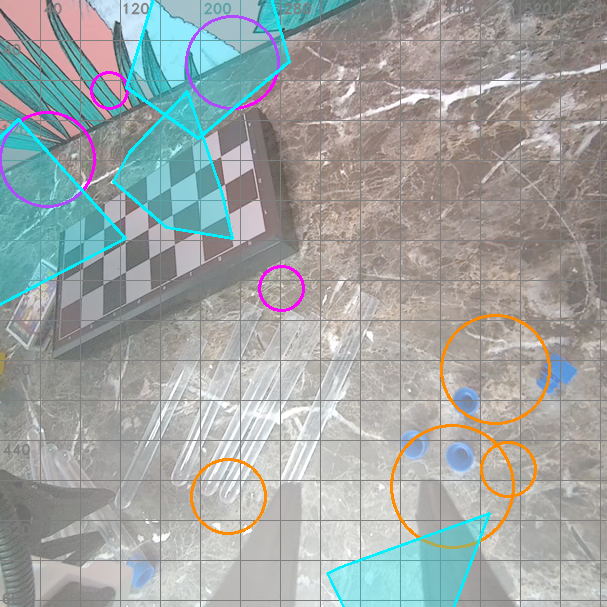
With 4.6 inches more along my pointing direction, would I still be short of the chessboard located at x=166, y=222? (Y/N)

Y

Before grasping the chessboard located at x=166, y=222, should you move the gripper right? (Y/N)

N

